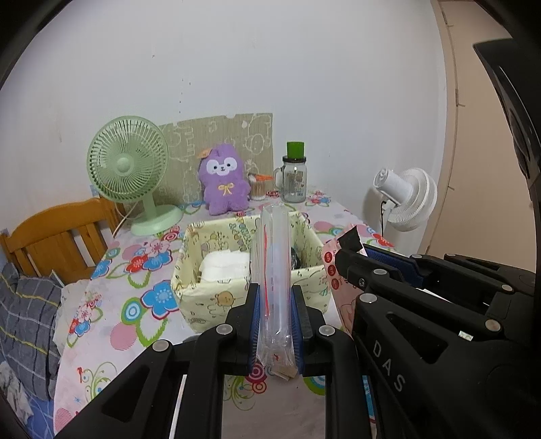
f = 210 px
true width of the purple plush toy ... 4.8in.
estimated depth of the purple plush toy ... 22.1in.
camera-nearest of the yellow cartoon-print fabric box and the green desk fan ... The yellow cartoon-print fabric box.
